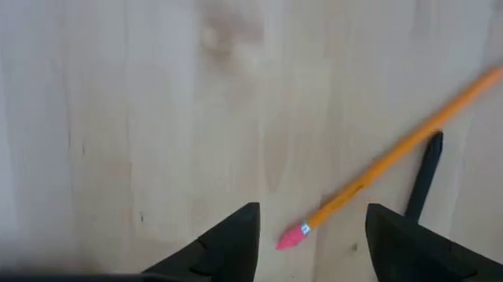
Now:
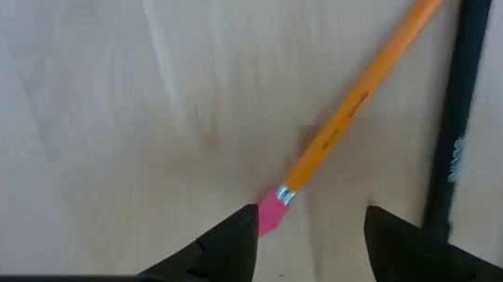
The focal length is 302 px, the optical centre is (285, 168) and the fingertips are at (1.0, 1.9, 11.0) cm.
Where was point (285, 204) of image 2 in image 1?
[305, 234]
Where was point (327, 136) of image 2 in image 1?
[336, 202]
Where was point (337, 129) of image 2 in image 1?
[342, 200]
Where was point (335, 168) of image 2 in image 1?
[338, 222]
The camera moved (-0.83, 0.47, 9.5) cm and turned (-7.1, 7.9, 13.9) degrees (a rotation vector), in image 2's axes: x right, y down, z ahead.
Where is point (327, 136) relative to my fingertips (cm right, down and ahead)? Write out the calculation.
Match in image 1: (336, 202)
Lens distortion: small
Corrected for the turn = (336, 202) rotated by (7.1, -7.9, -13.9) degrees = (296, 157)
Shift in x = 296 - 327 = -31 px
Pixels from centre = 296 - 285 = 11 px
Depth = (focal length * move right - pixels from centre * move ahead) / shift = (302 * (-0.83) - 11 * 9.5) / (-31) = (-250.66 - 104.5) / (-31) = -355.16 / (-31) = 11.5 cm
Right of the camera = (x - centre x) * depth / focal length = (327 - 285) * 11.5 / 302 = 1.6 cm
Down from the camera = (y - centre y) * depth / focal length = (136 - 168) * 11.5 / 302 = -1.2 cm
Offset = (right, down, depth) - fingertips = (1.6, -1.2, 11.5) - (1.0, 1.9, 11.0) = (0.6, -3.1, 0.5) cm
Would the fingertips close on that exact spot? no
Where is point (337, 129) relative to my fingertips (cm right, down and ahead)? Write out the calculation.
Match in image 1: (342, 200)
Lens distortion: small
Corrected for the turn = (342, 200) rotated by (7.1, -7.9, -13.9) degrees = (301, 153)
Shift in x = 301 - 337 = -36 px
Pixels from centre = 301 - 285 = 16 px
Depth = (focal length * move right - pixels from centre * move ahead) / shift = (302 * (-0.83) - 16 * 9.5) / (-36) = (-250.66 - 152) / (-36) = -402.66 / (-36) = 11.2 cm
Right of the camera = (x - centre x) * depth / focal length = (337 - 285) * 11.2 / 302 = 1.9 cm
Down from the camera = (y - centre y) * depth / focal length = (129 - 168) * 11.2 / 302 = -1.4 cm
Offset = (right, down, depth) - fingertips = (1.9, -1.4, 11.2) - (1.0, 1.9, 11.0) = (0.9, -3.3, 0.2) cm
Would the fingertips close on that exact spot? no
